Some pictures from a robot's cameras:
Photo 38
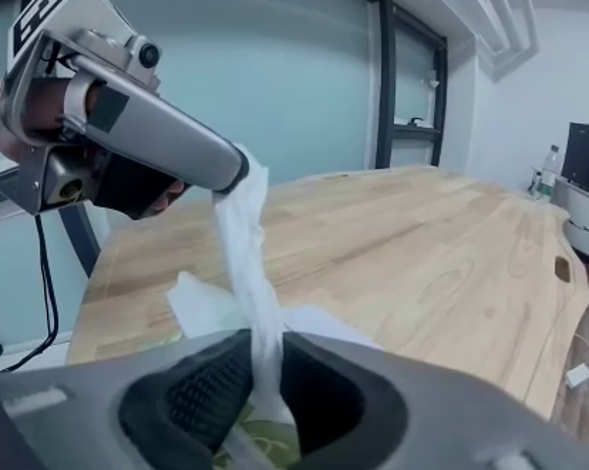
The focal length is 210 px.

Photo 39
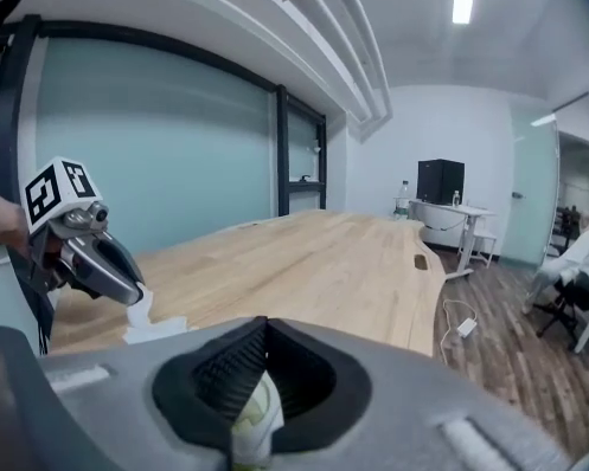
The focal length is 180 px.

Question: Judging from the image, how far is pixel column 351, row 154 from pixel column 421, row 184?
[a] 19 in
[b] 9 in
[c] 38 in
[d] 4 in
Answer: [c]

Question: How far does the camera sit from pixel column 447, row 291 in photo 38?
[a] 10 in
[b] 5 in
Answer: [a]

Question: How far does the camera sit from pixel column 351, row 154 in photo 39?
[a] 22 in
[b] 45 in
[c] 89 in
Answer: [c]

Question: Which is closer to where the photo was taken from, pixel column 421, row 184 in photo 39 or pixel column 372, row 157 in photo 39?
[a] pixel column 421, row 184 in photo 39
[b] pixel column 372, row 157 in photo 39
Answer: [a]

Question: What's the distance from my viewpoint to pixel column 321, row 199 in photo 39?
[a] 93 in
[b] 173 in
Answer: [a]

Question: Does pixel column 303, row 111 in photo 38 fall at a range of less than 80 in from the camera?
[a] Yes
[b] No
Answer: [a]

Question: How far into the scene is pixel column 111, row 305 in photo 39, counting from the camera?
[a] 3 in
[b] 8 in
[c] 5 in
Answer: [b]

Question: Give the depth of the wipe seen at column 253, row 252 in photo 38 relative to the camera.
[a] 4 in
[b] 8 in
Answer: [a]

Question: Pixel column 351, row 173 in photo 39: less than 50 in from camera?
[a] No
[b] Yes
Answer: [a]

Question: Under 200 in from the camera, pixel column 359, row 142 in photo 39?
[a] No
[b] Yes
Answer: [b]

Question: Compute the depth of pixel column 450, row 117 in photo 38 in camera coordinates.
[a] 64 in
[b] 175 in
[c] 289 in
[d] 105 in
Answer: [a]

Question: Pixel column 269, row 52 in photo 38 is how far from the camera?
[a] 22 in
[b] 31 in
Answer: [b]

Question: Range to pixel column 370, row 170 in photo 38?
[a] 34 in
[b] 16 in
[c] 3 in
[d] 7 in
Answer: [a]

